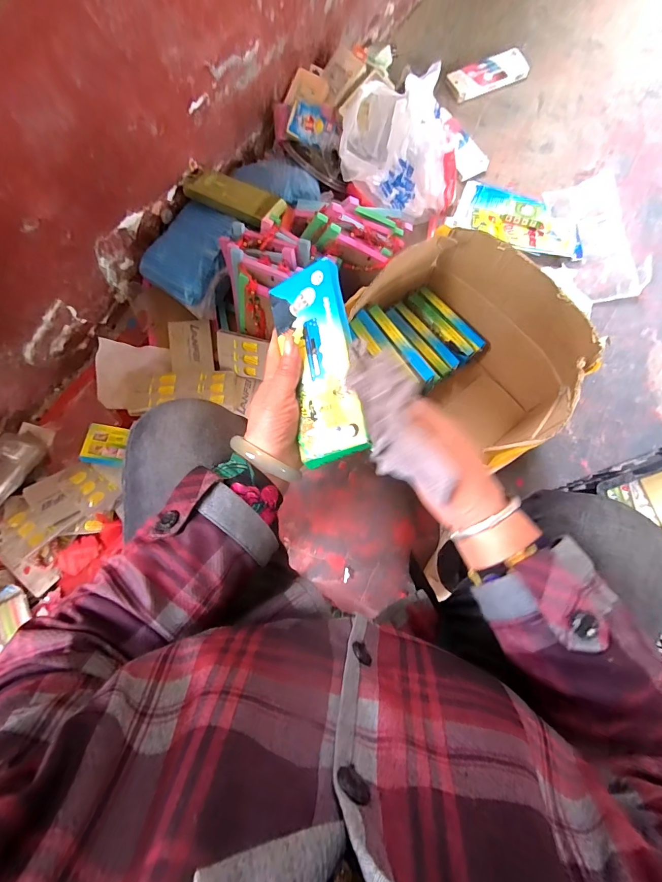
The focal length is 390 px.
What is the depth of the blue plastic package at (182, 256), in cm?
78.9
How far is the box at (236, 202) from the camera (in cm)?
79.3
